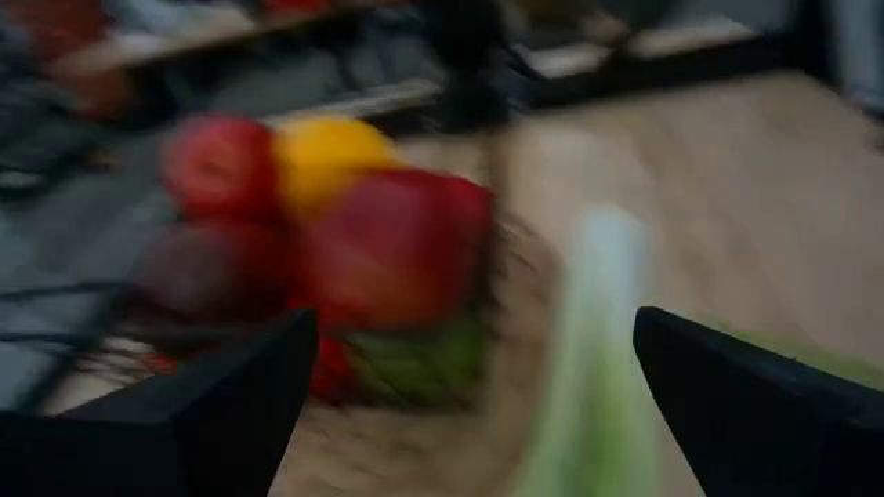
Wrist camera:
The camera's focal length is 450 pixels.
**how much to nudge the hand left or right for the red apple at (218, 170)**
left 6.1 in

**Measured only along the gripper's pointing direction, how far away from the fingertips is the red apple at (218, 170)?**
7.3 in

